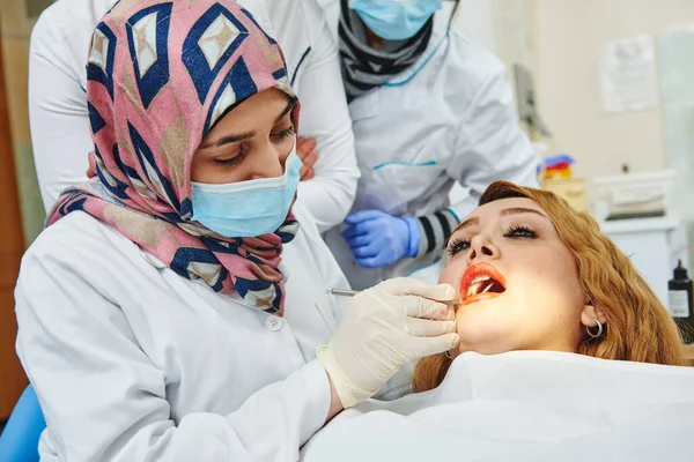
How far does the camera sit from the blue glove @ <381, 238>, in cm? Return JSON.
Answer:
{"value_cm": 163}
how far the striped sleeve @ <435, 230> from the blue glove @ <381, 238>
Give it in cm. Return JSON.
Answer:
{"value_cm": 9}
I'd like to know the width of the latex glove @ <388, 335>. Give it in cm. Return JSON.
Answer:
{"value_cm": 9}
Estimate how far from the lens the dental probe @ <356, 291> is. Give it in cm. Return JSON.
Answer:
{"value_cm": 131}
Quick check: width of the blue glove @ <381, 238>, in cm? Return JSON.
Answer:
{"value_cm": 9}
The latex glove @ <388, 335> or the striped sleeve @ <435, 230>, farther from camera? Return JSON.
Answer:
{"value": "striped sleeve"}
